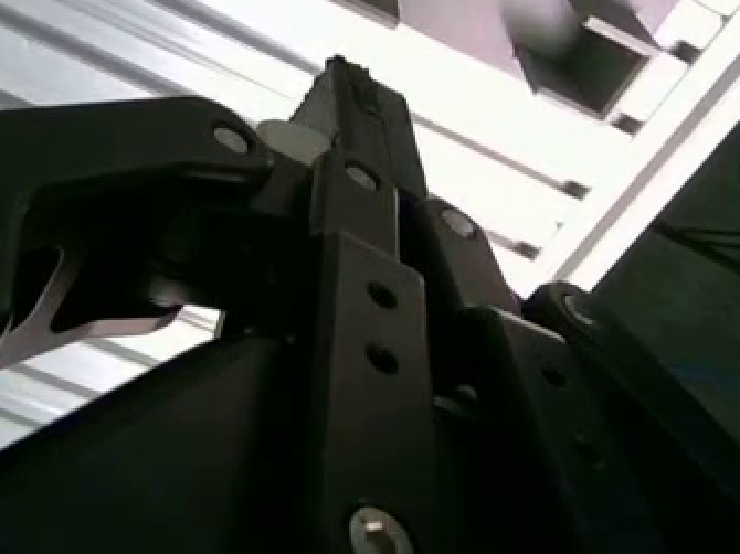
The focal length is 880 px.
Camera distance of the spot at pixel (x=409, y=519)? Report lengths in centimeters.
7.3 cm
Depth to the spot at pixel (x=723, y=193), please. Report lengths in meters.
1.426 m
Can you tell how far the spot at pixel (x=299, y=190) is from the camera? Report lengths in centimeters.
12.4 cm
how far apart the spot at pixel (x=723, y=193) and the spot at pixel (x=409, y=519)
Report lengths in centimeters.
146.9 cm
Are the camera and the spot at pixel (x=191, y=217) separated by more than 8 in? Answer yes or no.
no
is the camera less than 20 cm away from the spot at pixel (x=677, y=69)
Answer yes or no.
no
